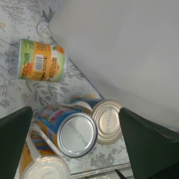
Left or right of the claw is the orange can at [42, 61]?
left
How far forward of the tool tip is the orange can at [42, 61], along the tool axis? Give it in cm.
around 11.9 cm
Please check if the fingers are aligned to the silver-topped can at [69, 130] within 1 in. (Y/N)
N
